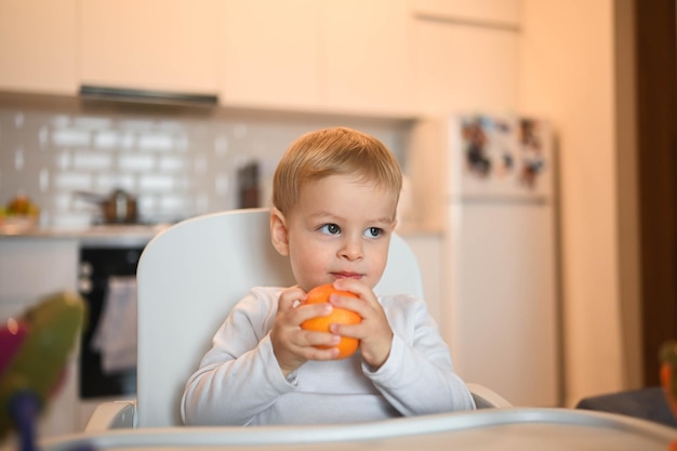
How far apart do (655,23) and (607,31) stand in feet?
0.67

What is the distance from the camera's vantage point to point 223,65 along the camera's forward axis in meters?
3.00

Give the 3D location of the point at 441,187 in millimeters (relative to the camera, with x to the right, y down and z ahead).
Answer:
(511, -187, 3061)

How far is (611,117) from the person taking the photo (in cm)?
289

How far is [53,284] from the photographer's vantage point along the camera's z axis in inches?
97.0

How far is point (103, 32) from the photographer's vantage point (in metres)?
2.82

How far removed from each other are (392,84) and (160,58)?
118cm

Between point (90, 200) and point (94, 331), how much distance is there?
0.82m

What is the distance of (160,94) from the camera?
9.44 ft

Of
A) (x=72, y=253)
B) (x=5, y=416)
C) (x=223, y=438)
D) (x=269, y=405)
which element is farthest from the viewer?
(x=72, y=253)

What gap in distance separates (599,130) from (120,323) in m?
2.35

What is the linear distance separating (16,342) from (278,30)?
2946 mm

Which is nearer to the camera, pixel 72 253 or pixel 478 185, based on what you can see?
pixel 72 253

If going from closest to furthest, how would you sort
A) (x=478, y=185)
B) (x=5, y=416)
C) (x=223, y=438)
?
1. (x=5, y=416)
2. (x=223, y=438)
3. (x=478, y=185)

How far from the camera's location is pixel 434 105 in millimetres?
3371

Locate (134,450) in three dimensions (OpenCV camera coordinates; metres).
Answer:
(-0.18, 0.20, 0.56)

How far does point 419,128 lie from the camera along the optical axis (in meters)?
3.38

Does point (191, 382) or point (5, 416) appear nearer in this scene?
point (5, 416)

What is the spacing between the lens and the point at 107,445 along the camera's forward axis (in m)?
0.56

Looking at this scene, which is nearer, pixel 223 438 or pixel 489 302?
pixel 223 438

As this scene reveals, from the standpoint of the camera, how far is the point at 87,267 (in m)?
2.54

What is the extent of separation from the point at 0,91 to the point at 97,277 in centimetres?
96

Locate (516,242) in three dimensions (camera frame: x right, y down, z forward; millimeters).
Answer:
(902, 88, 3135)
